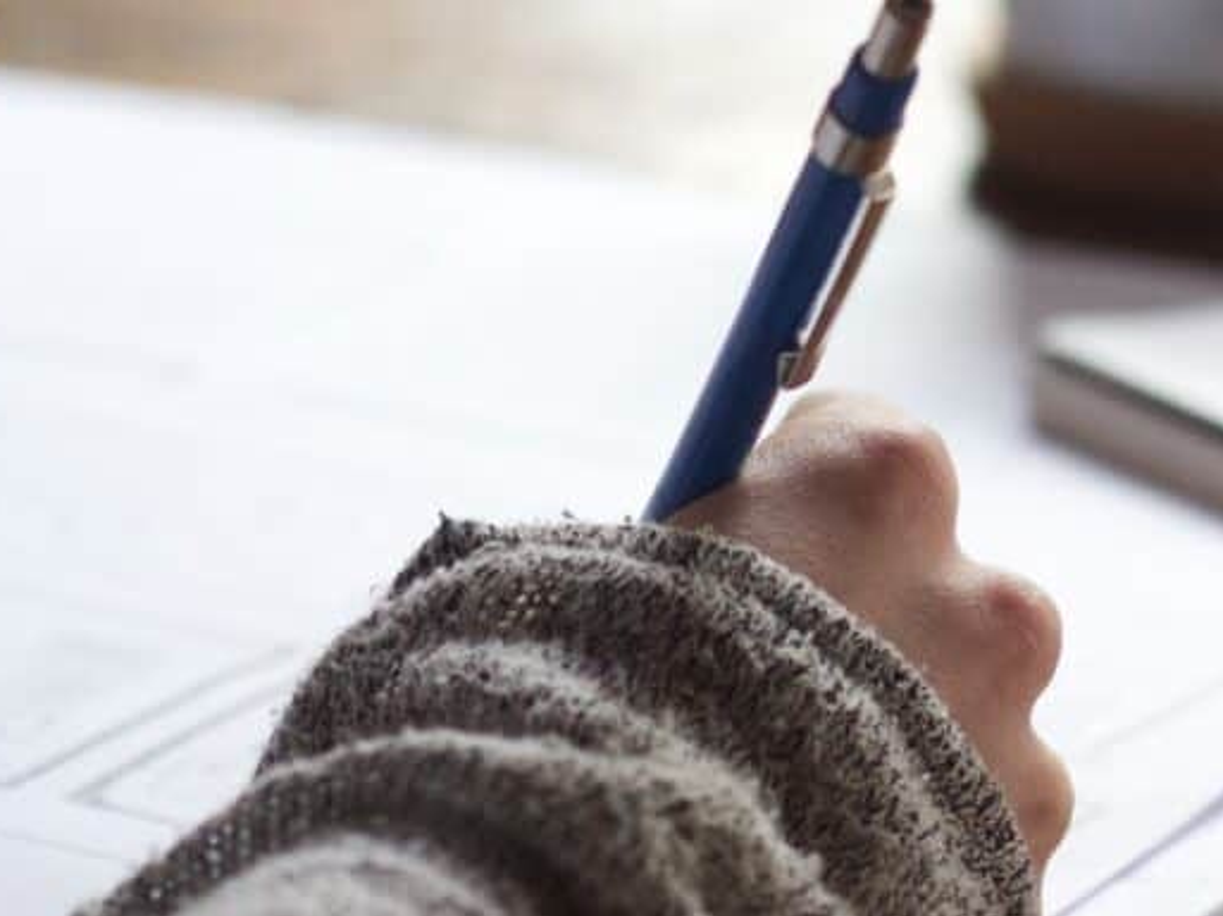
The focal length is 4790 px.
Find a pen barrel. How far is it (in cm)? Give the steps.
Location: (761, 339)
Edges: (661, 518), (840, 175)
Size in the image = √((840 − 661)² + (518 − 175)²) = 387 px
Physical size ≈ 5.5 cm
Distance = focal length × physical size / size in the image = 4790 × 5.5 / 387 = 68.1 cm
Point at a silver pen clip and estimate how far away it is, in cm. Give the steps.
Location: (840, 287)
Edges: (787, 387), (890, 175)
Size in the image = √((890 − 787)² + (387 − 175)²) = 236 px
Physical size ≈ 3.4 cm
Distance = focal length × physical size / size in the image = 4790 × 3.4 / 236 = 69.0 cm
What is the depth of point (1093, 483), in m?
0.890
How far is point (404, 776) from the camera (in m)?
0.582
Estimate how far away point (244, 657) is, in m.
0.793
